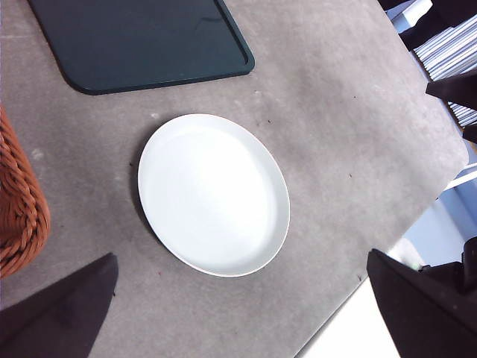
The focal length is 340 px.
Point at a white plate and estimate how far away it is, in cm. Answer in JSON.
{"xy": [213, 192], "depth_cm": 37.9}
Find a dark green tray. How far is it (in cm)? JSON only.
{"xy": [141, 41], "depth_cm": 40.3}
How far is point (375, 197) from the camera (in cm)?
55.9
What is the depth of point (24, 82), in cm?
31.3
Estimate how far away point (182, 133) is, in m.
0.380
